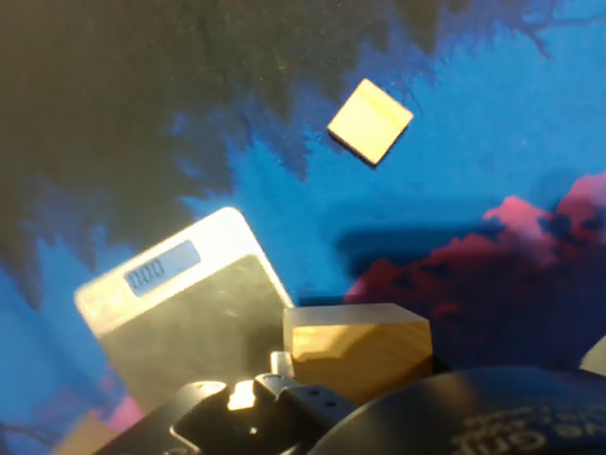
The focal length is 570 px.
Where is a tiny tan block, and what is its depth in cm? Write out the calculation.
Location: (370, 121)
Edge pixels: (349, 149), (390, 96)
Size in the image = sqrt((390 - 349)^2 + (149 - 96)^2) = 67 px
True size: about 3.2 cm
Distance from the camera = focal length * true size / size in the image = 570 * 3.2 / 67 = 27.2 cm
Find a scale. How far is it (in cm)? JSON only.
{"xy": [191, 322], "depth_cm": 31.1}
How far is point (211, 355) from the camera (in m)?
0.312
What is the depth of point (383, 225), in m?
0.313
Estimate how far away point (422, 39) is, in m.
0.300
